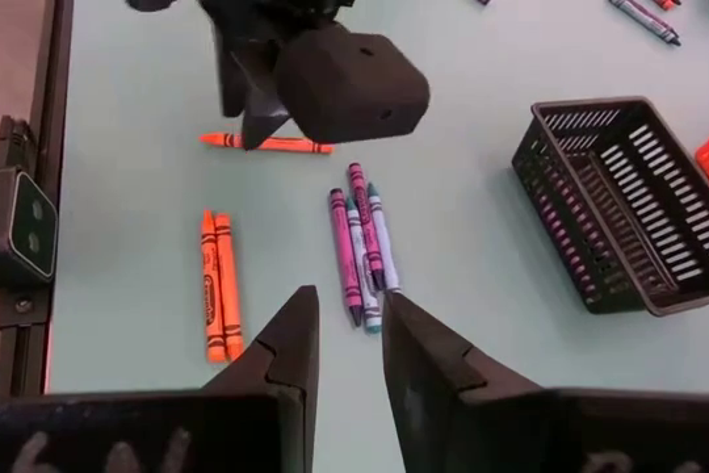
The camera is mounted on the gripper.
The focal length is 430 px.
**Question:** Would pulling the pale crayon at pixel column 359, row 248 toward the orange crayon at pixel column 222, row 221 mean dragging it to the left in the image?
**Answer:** Yes.

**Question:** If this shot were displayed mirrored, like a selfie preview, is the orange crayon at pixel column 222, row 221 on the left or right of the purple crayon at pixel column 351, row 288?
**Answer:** Right.

